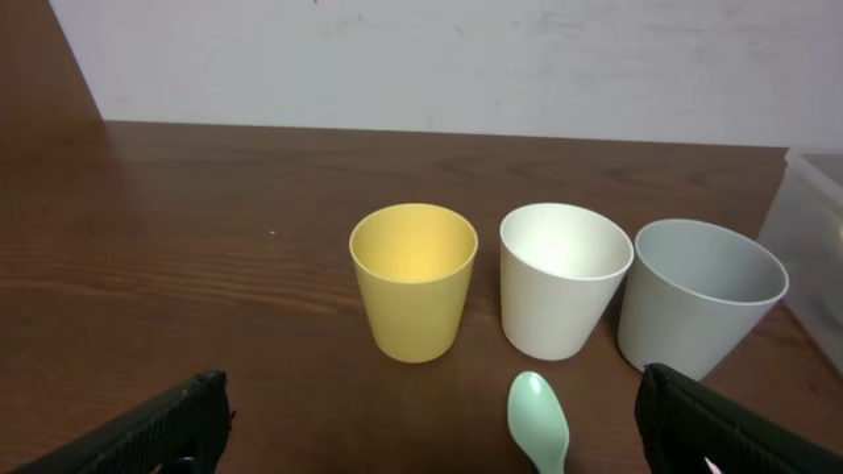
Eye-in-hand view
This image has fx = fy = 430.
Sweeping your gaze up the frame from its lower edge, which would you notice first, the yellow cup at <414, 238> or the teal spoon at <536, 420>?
The teal spoon.
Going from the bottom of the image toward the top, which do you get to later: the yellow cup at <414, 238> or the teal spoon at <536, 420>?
The yellow cup.
